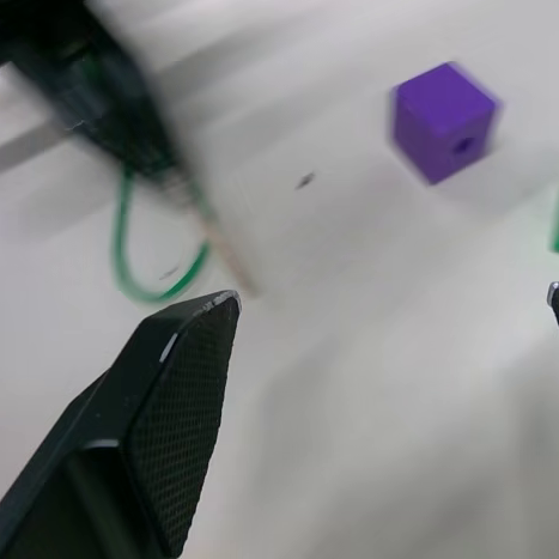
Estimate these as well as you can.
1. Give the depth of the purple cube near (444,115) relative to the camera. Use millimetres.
Approx. 163 mm.
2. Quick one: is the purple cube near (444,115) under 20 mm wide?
No.
